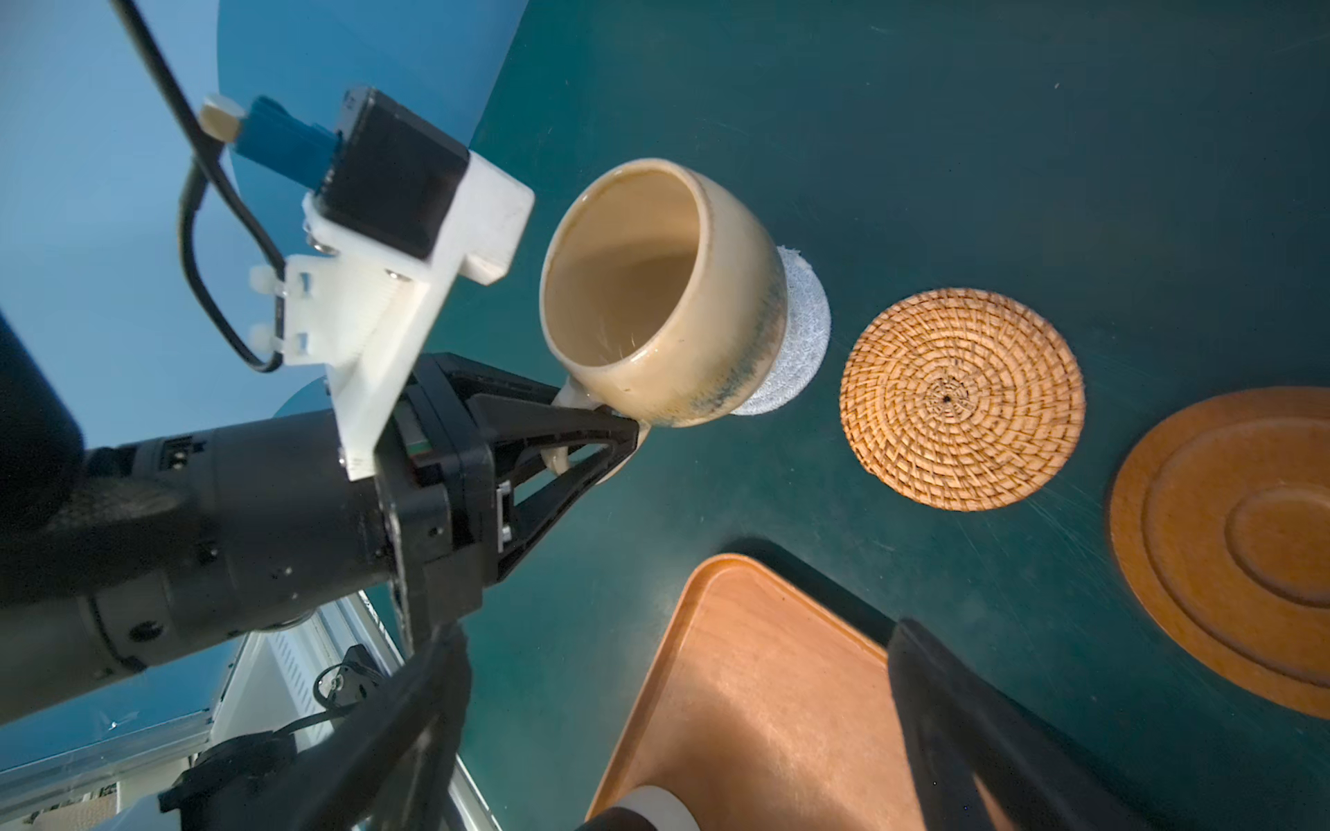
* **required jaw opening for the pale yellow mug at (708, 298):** 10 centimeters
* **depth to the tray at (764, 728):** 26 centimeters
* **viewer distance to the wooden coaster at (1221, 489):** 19 centimeters
